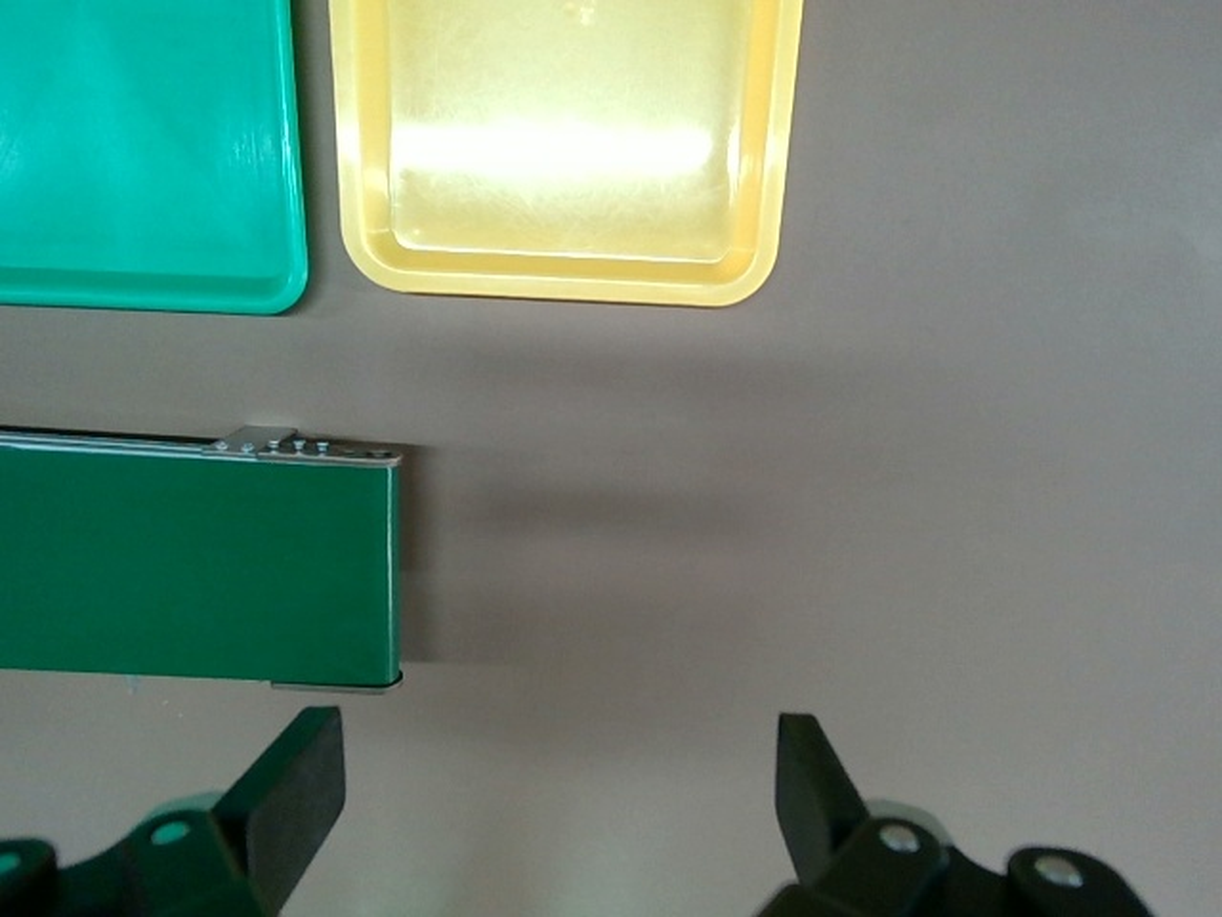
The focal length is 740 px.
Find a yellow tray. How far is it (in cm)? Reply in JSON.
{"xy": [541, 148], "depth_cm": 45.8}
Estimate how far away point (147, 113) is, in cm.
44.3
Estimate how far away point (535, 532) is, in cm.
52.8
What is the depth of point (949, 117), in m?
0.460
